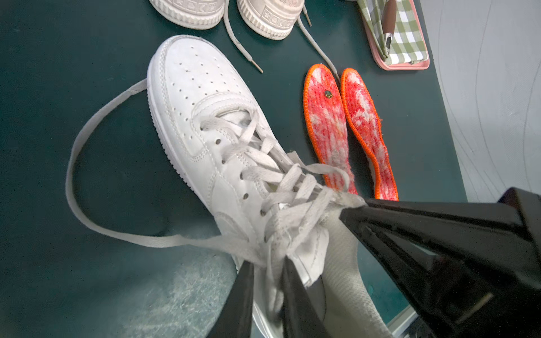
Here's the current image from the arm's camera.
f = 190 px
Please tell me whether point (362,27) or point (255,24) is farther from the camera.

point (362,27)

How far off is point (187,221) from whoever took this picture? Measure in m.

0.172

depth of point (272,301)
Measure in m.

0.084

